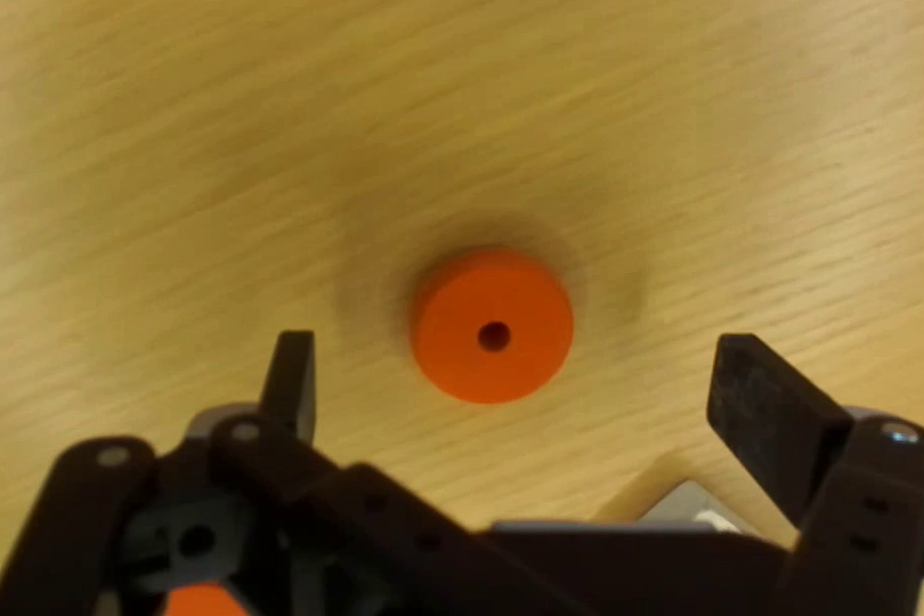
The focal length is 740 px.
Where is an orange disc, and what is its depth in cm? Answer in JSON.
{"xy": [493, 363], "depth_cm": 16.8}
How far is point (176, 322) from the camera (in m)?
0.173
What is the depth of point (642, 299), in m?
0.175
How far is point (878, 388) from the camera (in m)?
0.187
